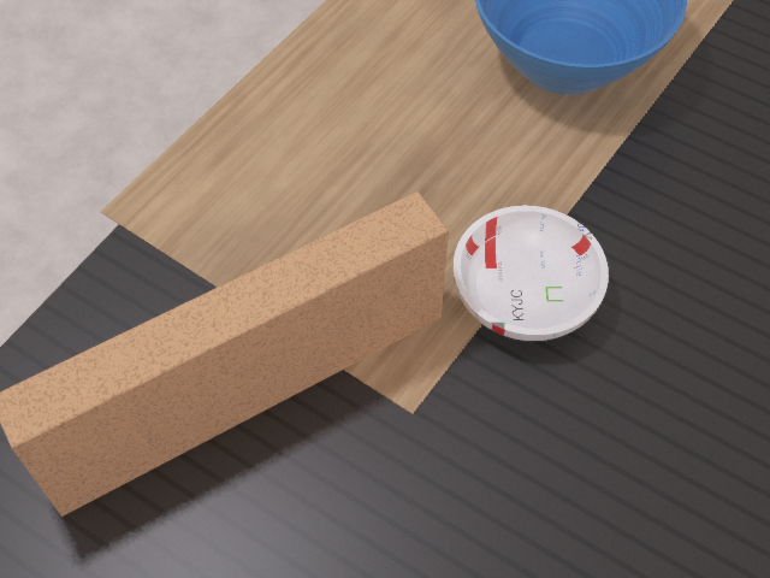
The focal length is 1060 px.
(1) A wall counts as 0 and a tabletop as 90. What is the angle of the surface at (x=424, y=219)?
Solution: 90 degrees
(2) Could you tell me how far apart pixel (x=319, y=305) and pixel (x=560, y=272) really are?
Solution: 18.5 centimetres
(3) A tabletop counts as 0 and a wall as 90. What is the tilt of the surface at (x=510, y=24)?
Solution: 55 degrees
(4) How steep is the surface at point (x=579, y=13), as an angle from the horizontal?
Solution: 54 degrees
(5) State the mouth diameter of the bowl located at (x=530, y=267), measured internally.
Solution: 8.8 centimetres
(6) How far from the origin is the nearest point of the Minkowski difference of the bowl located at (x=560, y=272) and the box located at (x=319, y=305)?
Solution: 1.1 centimetres
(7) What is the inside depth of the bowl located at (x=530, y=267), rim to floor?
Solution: 2.1 centimetres
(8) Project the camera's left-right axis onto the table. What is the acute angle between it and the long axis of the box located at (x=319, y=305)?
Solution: 31 degrees
